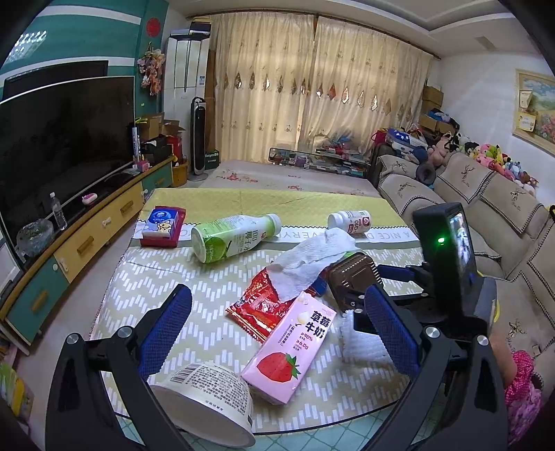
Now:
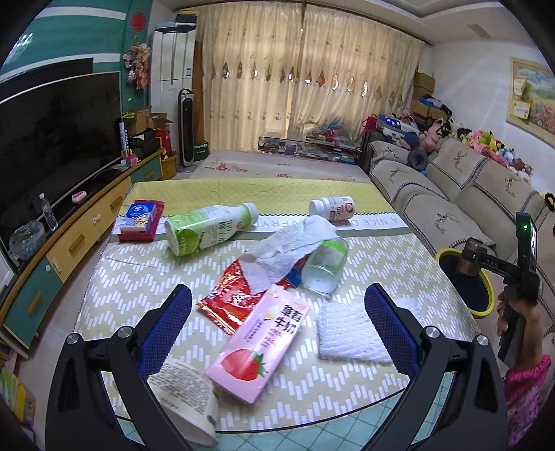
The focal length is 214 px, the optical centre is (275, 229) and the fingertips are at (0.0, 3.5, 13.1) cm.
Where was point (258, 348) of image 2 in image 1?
[291, 352]
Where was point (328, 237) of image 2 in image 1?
[349, 249]
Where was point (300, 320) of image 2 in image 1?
[328, 325]
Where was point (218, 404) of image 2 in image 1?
[253, 406]
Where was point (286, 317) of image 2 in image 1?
[315, 322]
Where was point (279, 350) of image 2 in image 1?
[310, 353]
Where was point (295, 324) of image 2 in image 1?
[324, 329]
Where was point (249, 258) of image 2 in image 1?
[276, 268]
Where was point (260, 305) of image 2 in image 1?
[291, 311]
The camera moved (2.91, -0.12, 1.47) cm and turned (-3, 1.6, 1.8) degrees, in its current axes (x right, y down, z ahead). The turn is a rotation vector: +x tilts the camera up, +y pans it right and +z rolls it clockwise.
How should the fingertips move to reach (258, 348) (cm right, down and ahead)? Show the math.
Match in image 1: (291, 352)
Lens distortion: too large to triangulate
Depth ≈ 17.2 cm
Right of the camera ≈ -1.6 cm
Down from the camera ≈ 10.9 cm
Offset = (right, down, depth) - fingertips = (-1.6, 10.9, 17.2) - (0.0, 3.5, 13.1) = (-1.6, 7.4, 4.1) cm
If I closed now, would that point be between the fingertips? no
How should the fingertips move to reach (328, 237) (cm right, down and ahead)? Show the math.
Match in image 1: (349, 249)
Lens distortion: too large to triangulate
Depth ≈ 30.0 cm
Right of the camera ≈ 7.6 cm
Down from the camera ≈ 1.3 cm
Offset = (right, down, depth) - fingertips = (7.6, 1.3, 30.0) - (0.0, 3.5, 13.1) = (7.6, -2.2, 16.9) cm
If I closed now, would that point be between the fingertips? no
